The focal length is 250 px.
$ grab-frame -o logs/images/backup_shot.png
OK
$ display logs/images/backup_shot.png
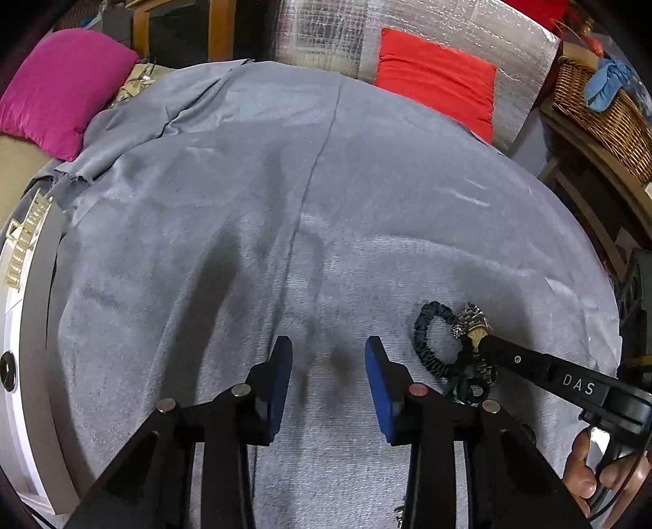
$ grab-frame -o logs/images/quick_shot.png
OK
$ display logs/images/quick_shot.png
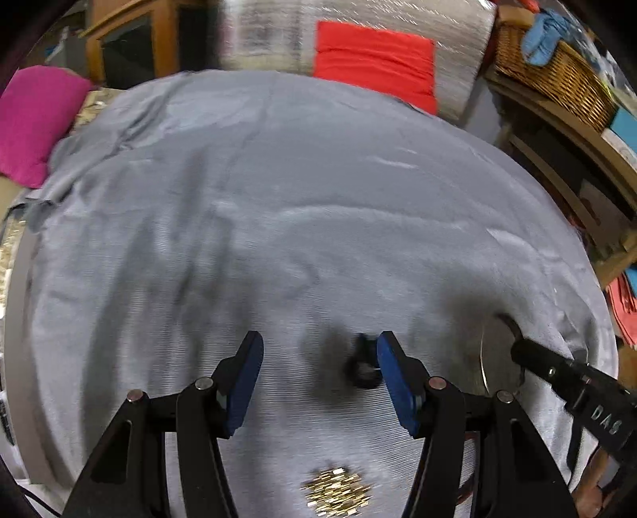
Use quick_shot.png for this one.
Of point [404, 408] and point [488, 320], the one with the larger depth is point [488, 320].
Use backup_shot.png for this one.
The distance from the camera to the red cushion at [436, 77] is twenty inches.
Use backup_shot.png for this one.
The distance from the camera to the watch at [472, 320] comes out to seven inches.
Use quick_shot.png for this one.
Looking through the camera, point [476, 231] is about nine inches away.
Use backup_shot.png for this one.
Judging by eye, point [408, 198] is eleven inches from the camera.
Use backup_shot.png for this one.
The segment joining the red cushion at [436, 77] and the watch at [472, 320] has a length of twenty-nine inches.
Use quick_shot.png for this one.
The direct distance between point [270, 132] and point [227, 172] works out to five inches.
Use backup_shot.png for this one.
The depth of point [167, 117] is thirteen inches.
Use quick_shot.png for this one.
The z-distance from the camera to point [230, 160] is eleven inches.
